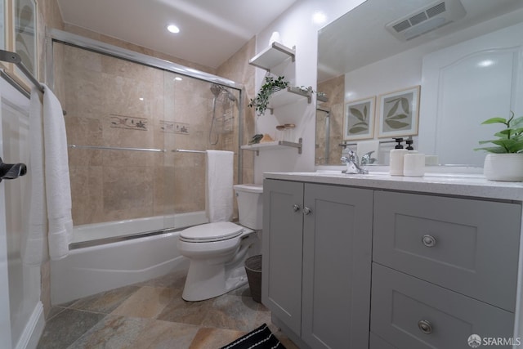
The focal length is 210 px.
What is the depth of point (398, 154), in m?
1.008
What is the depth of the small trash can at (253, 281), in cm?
145.7
